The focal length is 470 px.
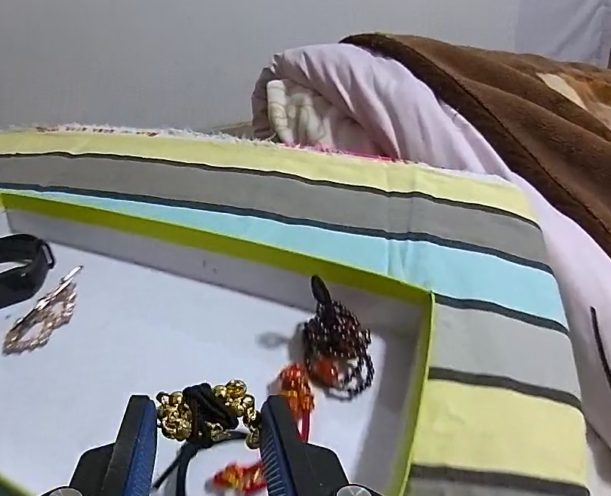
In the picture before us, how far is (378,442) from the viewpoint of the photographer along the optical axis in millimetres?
187

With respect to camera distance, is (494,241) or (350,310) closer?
(350,310)

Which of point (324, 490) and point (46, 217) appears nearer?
point (324, 490)

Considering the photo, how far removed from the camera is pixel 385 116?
0.516 m

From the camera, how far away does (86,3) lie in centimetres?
99.8

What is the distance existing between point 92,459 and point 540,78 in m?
0.741

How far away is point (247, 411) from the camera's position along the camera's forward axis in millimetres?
118

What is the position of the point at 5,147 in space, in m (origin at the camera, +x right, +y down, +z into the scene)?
(-0.287, -0.107, 0.381)

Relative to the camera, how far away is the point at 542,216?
0.393 meters

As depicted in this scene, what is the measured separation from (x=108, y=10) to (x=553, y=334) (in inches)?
48.23

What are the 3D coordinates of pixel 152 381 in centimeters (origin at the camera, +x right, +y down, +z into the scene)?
(-7.0, 6.2, 20.1)

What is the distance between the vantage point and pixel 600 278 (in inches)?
13.52

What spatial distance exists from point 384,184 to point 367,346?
167mm

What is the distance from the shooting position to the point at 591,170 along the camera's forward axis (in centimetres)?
47.7

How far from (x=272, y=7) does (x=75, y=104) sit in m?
0.621

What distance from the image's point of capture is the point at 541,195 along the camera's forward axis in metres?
0.436

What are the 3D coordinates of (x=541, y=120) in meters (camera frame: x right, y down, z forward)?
(0.295, -0.158, 0.503)

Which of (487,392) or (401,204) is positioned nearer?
(487,392)

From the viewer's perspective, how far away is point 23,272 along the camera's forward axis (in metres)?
0.224

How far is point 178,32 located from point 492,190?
1.076 metres

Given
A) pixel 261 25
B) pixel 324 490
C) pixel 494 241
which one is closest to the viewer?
pixel 324 490

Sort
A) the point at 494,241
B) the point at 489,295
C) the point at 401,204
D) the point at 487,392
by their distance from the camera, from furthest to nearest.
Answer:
the point at 401,204 → the point at 494,241 → the point at 489,295 → the point at 487,392

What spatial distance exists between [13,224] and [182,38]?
105.9 cm
